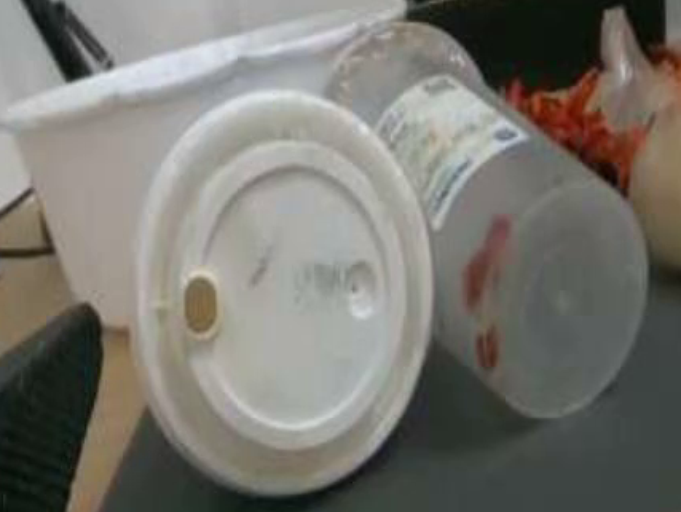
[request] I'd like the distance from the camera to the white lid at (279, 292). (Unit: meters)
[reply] 0.22 m.
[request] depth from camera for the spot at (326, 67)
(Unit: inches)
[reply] 14 in.
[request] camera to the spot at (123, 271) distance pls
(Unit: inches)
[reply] 15 in.
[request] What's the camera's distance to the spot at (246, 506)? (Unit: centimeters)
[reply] 23 cm.
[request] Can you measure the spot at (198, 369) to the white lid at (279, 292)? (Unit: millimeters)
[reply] 27 mm.
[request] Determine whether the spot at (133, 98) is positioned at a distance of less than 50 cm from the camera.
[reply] Yes.
